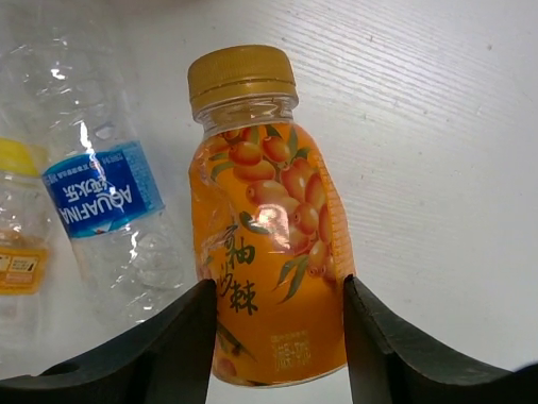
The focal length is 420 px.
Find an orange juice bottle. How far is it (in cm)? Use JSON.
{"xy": [273, 248], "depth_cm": 13.4}
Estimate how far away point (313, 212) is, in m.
0.140
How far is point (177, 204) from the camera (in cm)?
28.9
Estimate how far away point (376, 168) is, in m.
0.303
